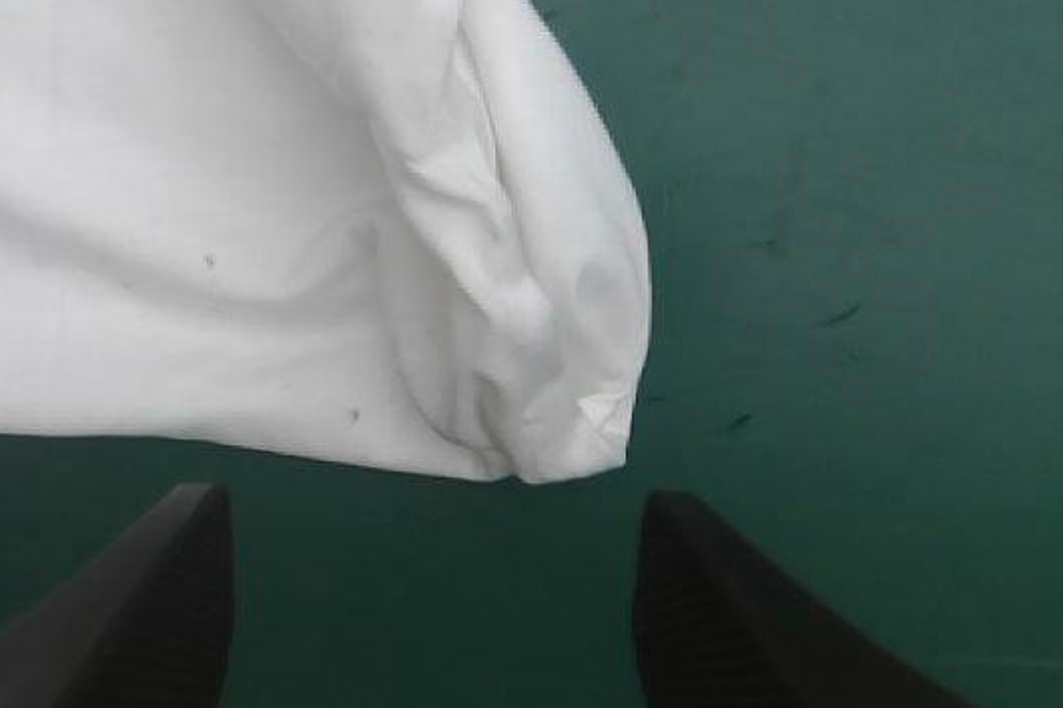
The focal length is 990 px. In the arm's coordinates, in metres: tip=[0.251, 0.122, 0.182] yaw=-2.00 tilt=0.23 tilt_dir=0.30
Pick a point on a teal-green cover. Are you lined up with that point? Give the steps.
Teal-green cover: pixel (426, 666)
Going straight down, the gripper lands at: (499, 353)
Offset right in the image ≈ -0.014 m
Offset up in the image ≈ -0.079 m
Image right, in the arm's axes = (cos(yaw), sin(yaw)) = (cos(-2.00), sin(-2.00)) = (-0.416, -0.909)
Image up, in the arm's axes = (-sin(yaw), cos(yaw)) = (0.909, -0.416)
Move = offset right * image right + offset up * image up = -0.014 * (-0.416, -0.909) + (-0.079) * (0.909, -0.416) = (-0.066, 0.046) m
New position = tip + move = (0.251, 0.122) + (-0.066, 0.046) = (0.185, 0.168) m
Distance to move = sqrt((-0.066)^2 + 0.046^2) = 0.080 m
Lined up (within 0.02 m)? 0.080 >= 0.02, so no
